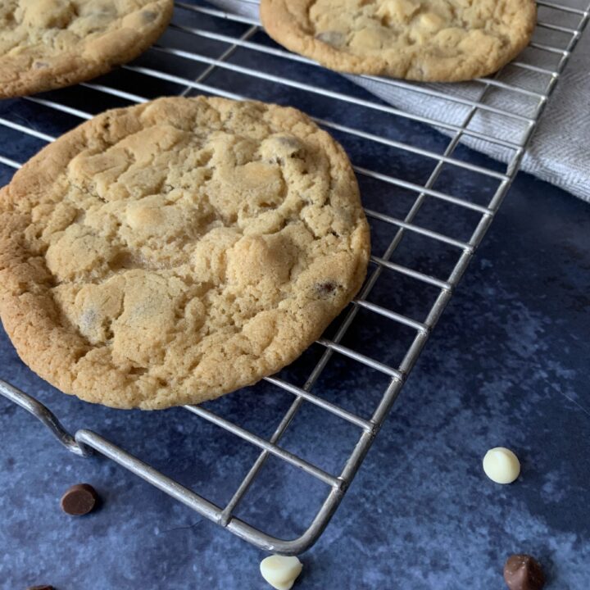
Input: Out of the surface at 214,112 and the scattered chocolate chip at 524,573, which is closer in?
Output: The scattered chocolate chip at 524,573
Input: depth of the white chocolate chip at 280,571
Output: 10.3 in
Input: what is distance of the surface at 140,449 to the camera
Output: 11.3 in
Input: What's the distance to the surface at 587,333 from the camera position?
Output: 12.4 in
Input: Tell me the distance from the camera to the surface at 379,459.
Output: 11.3 in
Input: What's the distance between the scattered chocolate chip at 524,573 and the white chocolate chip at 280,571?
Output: 2.2 in
